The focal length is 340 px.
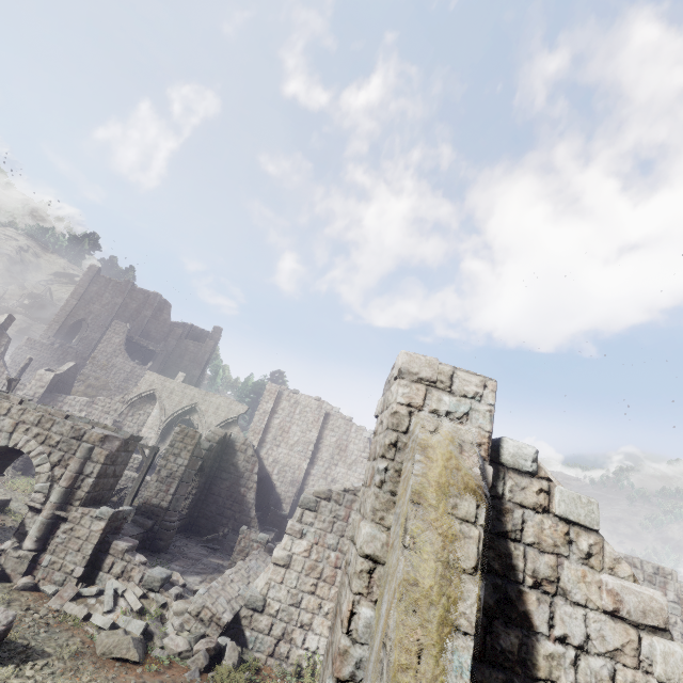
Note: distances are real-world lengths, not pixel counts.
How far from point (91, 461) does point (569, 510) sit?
14.8 meters

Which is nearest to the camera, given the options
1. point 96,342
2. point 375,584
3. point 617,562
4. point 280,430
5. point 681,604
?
point 375,584

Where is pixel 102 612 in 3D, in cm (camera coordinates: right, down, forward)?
(-709, 804, 1015)

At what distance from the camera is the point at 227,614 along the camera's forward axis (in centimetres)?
1067

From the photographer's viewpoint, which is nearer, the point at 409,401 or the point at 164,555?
the point at 409,401

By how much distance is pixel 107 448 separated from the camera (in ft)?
42.2

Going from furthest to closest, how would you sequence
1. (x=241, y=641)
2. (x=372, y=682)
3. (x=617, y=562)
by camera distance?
(x=241, y=641) > (x=617, y=562) > (x=372, y=682)

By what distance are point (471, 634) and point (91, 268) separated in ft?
205

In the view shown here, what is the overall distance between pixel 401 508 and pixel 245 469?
20444mm

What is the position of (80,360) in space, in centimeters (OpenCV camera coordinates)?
(-3386, 242, 4431)

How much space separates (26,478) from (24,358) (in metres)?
29.4

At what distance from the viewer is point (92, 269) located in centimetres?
5059

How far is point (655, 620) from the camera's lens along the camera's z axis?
3.86m

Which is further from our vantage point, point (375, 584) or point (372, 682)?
point (375, 584)

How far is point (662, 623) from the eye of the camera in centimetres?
385

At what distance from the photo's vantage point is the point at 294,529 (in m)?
12.0

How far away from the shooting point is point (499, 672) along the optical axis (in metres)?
3.64

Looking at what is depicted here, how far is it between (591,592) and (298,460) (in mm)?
29381

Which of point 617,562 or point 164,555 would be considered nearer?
point 617,562

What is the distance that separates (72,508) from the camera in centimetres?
1202

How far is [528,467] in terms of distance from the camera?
173 inches

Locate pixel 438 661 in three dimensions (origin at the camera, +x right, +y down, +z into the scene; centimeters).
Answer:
(75, 248, 265)

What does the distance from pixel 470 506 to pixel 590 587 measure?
2.20 metres
